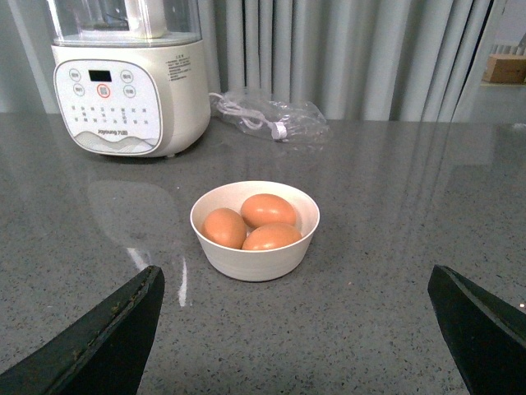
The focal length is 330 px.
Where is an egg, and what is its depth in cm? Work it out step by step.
Position in the image: (276, 234)
Edges: (244, 241), (299, 231)
Span in pixels = √((299 - 244)² + (241 - 231)²) = 56 px
Physical span ≈ 4.8 cm
Depth = focal length · physical span / span in pixels = 330 · 4.8 / 56 = 28.3 cm
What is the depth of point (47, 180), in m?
0.458
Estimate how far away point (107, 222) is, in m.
0.368
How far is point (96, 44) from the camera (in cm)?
41.8
